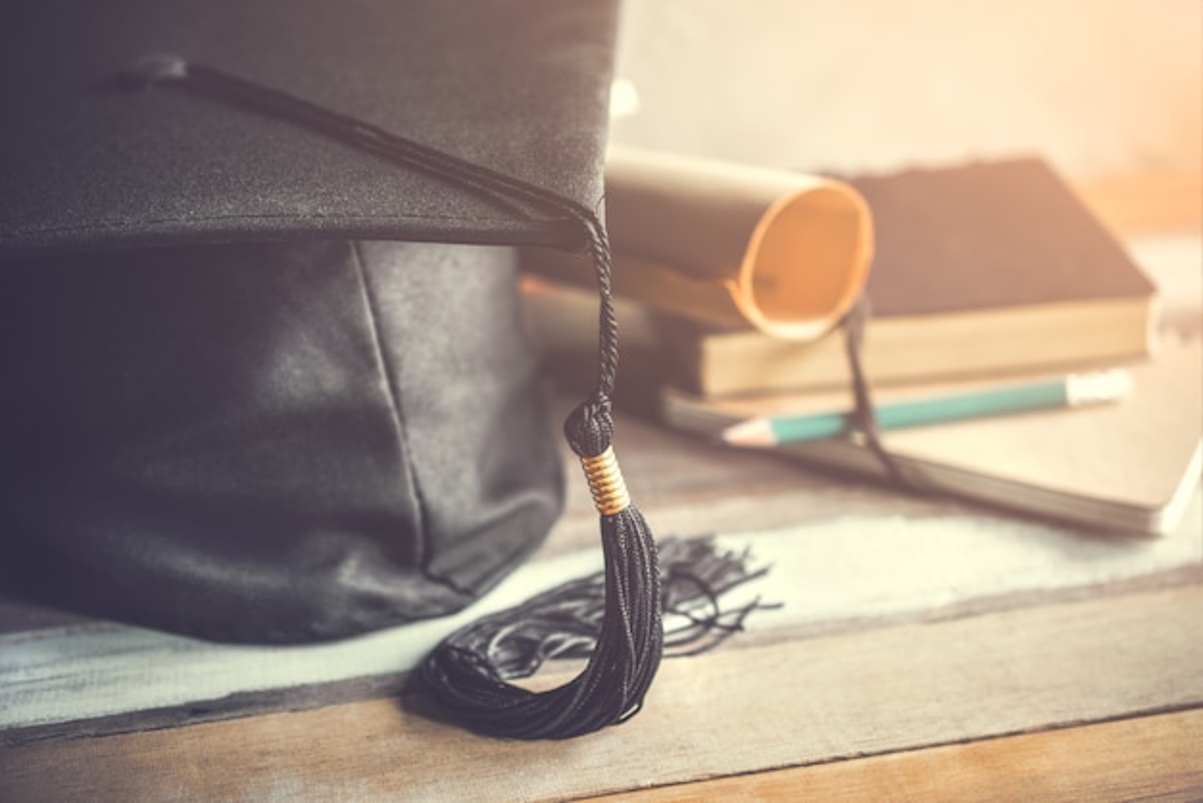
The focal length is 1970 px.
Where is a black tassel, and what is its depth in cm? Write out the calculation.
Pixel: (583, 636)
Edge pixels: (441, 702), (763, 571)
Apparent span = sqrt((763 - 441)^2 + (702 - 571)^2) = 348 px
Real span ≈ 11.6 cm
Depth = focal length * real span / apparent span = 1970 * 11.6 / 348 = 65.7 cm
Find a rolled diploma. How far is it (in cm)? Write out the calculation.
Pixel: (733, 241)
Edge pixels: (537, 260), (867, 267)
Apparent span = sqrt((867 - 537)^2 + (267 - 260)^2) = 330 px
Real span ≈ 12.5 cm
Depth = focal length * real span / apparent span = 1970 * 12.5 / 330 = 74.6 cm
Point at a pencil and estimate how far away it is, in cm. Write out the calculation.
Pixel: (936, 408)
Edge pixels: (721, 438), (1129, 381)
Apparent span = sqrt((1129 - 721)^2 + (438 - 381)^2) = 412 px
Real span ≈ 15.5 cm
Depth = focal length * real span / apparent span = 1970 * 15.5 / 412 = 74.1 cm
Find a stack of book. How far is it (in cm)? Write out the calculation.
Pixel: (967, 356)
Edge pixels: (546, 339), (1198, 379)
Apparent span = sqrt((1198 - 546)^2 + (379 - 339)^2) = 653 px
Real span ≈ 25.1 cm
Depth = focal length * real span / apparent span = 1970 * 25.1 / 653 = 75.7 cm
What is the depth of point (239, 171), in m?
0.613
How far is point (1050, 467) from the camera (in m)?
0.709
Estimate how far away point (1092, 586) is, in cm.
67.7
